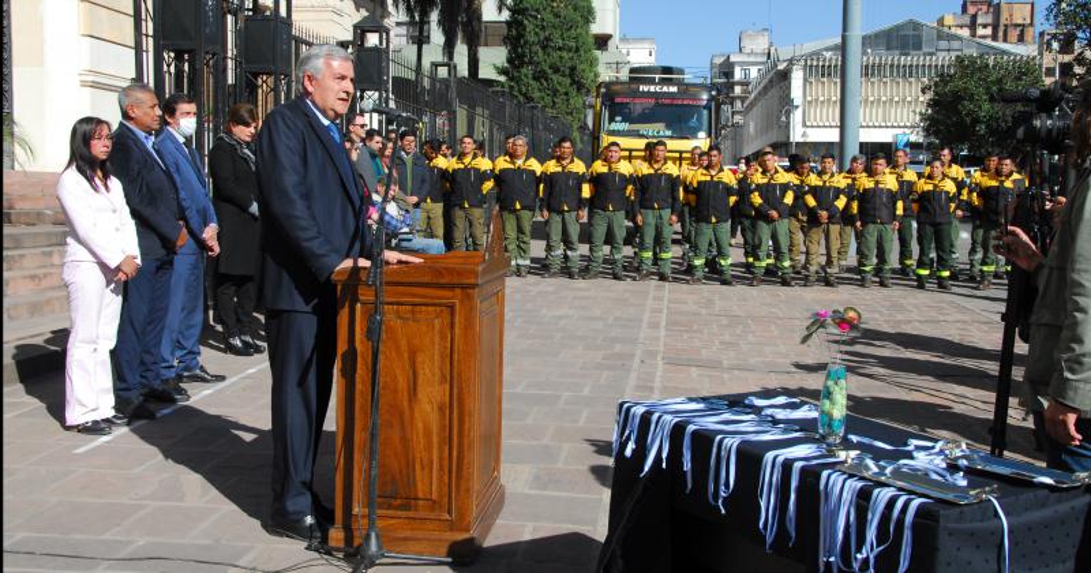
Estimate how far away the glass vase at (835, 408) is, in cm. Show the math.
Opposite edges: (835, 362), (832, 444)
Real size ≈ 24.2 cm
Size in the image = √((835 - 832)² + (444 - 362)²) = 82 px
Focal length ≈ 1040 px
Distance = focal length · real size / size in the image = 1040 · 24.2 / 82 = 306.9 cm
